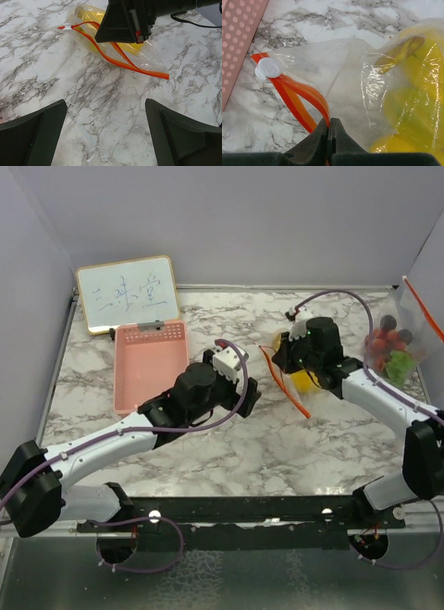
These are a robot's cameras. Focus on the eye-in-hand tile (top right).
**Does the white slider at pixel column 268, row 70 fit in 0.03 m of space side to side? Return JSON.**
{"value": true}

